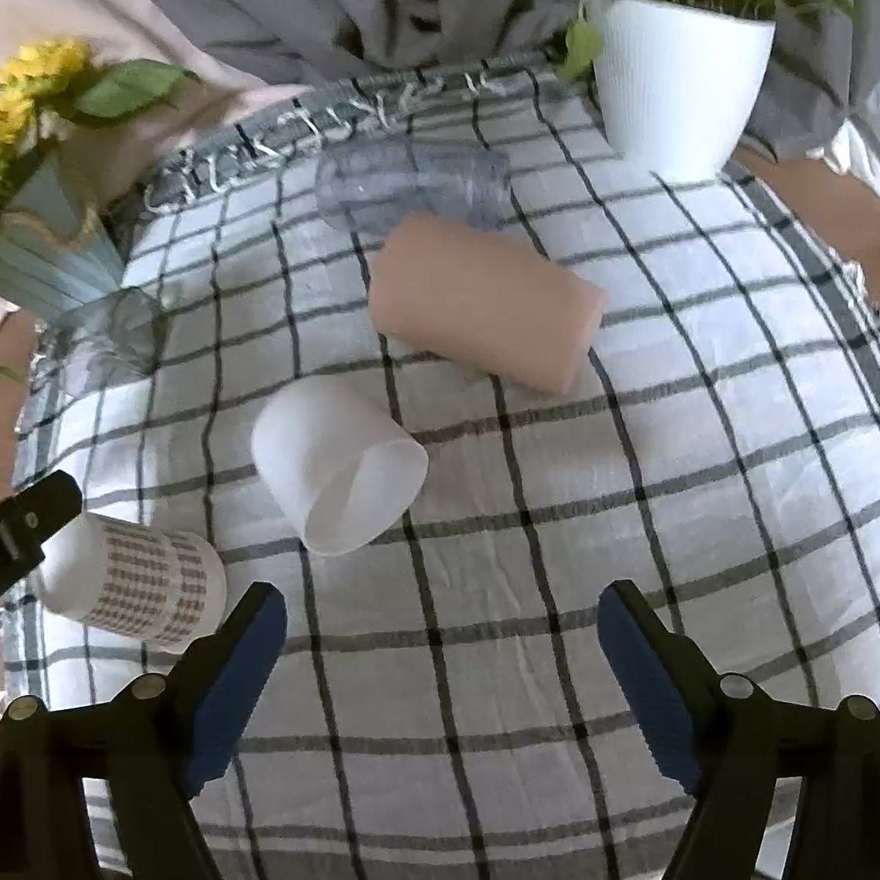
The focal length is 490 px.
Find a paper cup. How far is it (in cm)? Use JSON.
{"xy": [344, 473], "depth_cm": 18.7}
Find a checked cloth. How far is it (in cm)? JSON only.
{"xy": [746, 452], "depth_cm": 21.8}
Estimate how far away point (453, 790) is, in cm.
18.4
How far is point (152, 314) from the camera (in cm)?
30.5
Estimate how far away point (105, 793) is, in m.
0.200
